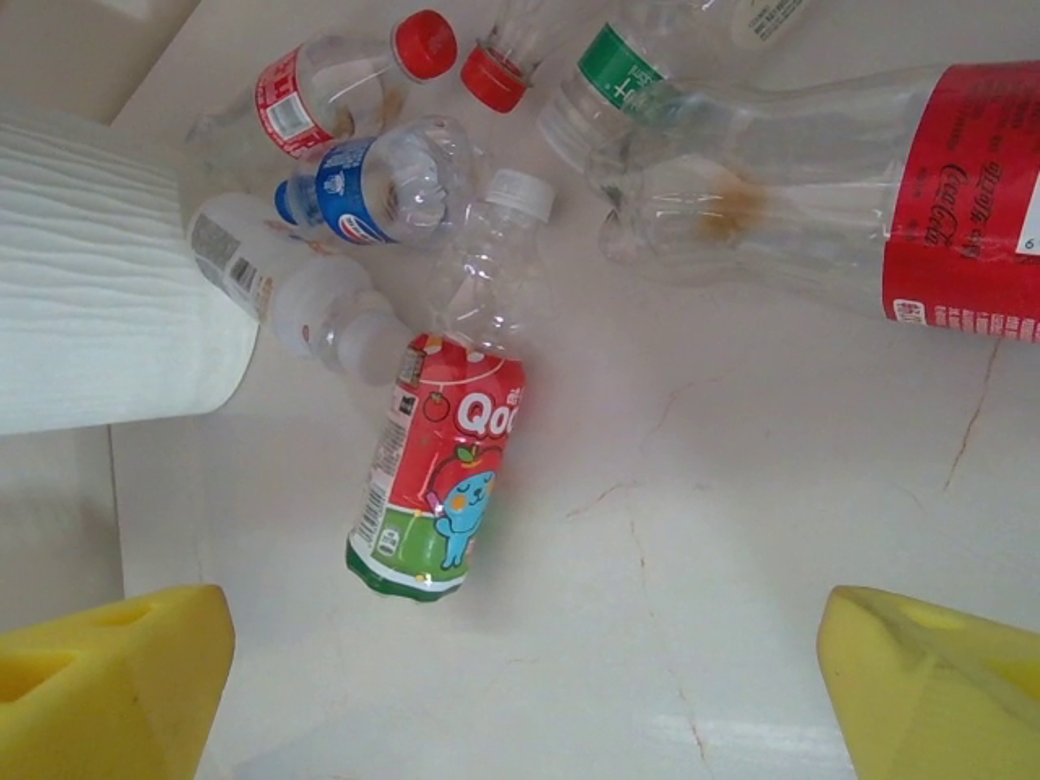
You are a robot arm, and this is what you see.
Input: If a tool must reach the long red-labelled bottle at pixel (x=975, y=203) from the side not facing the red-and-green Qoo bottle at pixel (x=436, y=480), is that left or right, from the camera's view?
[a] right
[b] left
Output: [a]
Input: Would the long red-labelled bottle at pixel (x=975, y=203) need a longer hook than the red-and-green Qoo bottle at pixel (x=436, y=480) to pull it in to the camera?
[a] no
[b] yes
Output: [a]
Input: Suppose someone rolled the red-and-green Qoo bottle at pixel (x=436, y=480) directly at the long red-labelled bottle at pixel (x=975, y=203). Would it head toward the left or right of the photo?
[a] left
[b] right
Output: [b]
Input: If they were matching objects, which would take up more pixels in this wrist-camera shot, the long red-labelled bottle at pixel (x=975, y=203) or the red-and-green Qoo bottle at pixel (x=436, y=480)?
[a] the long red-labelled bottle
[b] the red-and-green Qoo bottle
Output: [a]
